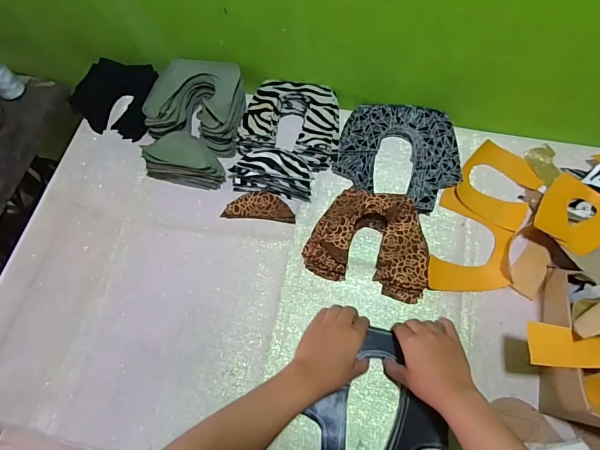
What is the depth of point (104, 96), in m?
0.70
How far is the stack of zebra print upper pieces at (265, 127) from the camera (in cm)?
67.4
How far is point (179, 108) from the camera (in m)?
0.66
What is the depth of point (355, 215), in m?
0.57
